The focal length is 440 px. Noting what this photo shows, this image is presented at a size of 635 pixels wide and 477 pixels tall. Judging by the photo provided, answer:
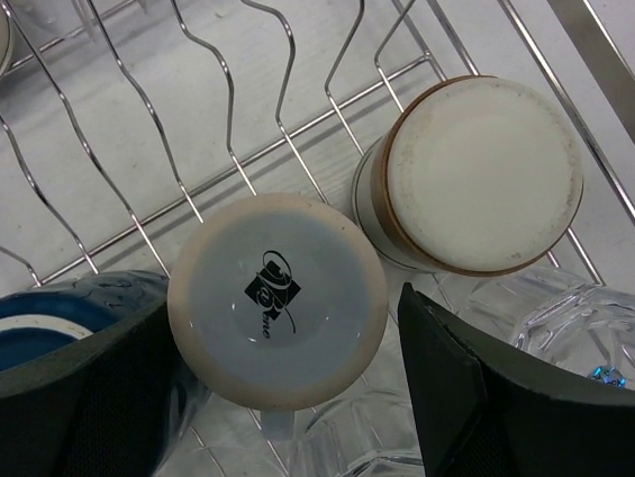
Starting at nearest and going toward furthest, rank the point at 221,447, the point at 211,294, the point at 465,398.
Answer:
the point at 465,398 → the point at 211,294 → the point at 221,447

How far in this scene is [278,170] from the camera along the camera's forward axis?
0.254m

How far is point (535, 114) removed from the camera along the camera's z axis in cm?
14.3

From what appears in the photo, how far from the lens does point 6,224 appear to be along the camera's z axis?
25.0cm

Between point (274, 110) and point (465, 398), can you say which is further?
point (274, 110)

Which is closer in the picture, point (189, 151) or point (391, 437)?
point (391, 437)

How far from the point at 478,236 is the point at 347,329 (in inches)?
2.06

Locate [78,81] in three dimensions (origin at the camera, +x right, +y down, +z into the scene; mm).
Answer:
(-139, -91, 254)

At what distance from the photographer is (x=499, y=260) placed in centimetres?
14.2

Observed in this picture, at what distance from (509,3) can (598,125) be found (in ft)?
0.291

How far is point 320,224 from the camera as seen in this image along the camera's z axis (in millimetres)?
129

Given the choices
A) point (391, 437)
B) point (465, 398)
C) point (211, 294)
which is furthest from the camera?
point (391, 437)

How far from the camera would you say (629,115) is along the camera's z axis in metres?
0.153

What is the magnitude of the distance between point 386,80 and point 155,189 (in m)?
0.147

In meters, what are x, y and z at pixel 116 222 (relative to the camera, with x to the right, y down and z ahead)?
(-0.116, -0.009, 0.251)

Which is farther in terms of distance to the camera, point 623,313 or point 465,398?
point 623,313

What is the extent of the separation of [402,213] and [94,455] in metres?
0.106

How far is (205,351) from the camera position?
12.8 centimetres

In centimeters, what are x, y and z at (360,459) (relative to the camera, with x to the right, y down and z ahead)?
(1.4, 7.4, 14.3)

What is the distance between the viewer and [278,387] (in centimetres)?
12.8

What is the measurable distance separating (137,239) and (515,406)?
227 mm

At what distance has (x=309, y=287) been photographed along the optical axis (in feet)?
0.432

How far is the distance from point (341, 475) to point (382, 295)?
6.3cm
